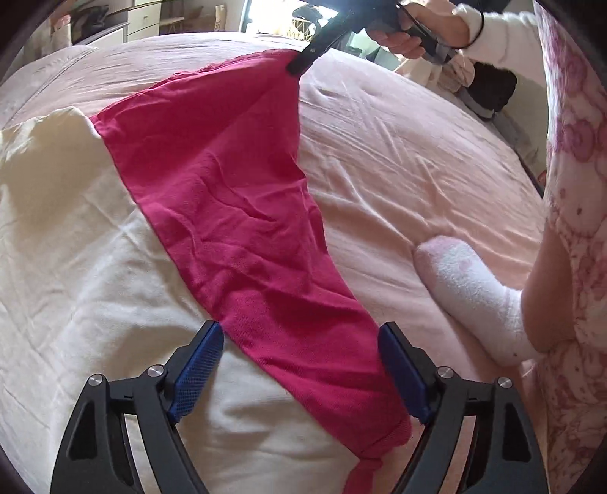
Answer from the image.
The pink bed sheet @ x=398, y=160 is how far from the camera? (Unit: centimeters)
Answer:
24.1 centimeters.
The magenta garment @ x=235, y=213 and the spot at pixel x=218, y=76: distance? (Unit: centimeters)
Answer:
13.9 centimeters.
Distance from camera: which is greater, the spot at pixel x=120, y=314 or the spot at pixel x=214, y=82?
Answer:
The spot at pixel x=214, y=82.
